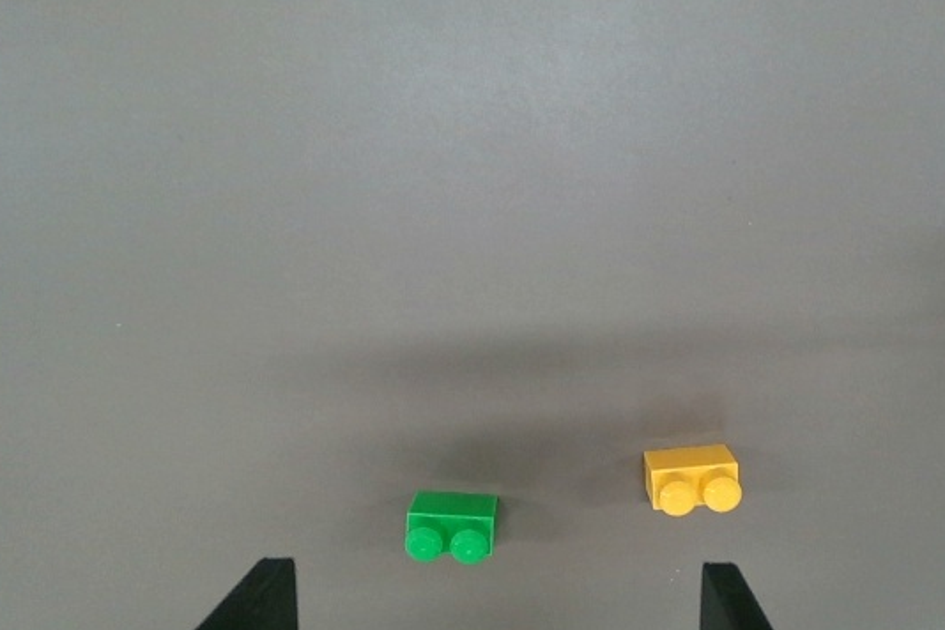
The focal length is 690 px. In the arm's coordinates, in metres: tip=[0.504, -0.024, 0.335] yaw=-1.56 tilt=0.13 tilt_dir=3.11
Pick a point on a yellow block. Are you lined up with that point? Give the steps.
Yellow block: at (692, 476)
Going straight down, the gripper lands at: (533, 303)
Error right in the picture ≈ 0.111 m
Error up in the picture ≈ -0.120 m
Picture right, in the arm's axes = (cos(yaw), sin(yaw)) = (cos(-1.56), sin(-1.56)) = (0.011, -1.000)
Picture up, in the arm's axes = (-sin(yaw), cos(yaw)) = (1.000, 0.011)
Move = error right × picture right + error up × picture up = 0.111 × (0.011, -1.000) + (-0.120) × (1.000, 0.011) = (-0.119, -0.112) m
New position = tip + move = (0.504, -0.024) + (-0.119, -0.112) = (0.385, -0.136) m
Distance to move = √((-0.119)² + (-0.112)²) = 0.163 m
Lined up (within 0.02 m)? 0.163 ≥ 0.02, so no
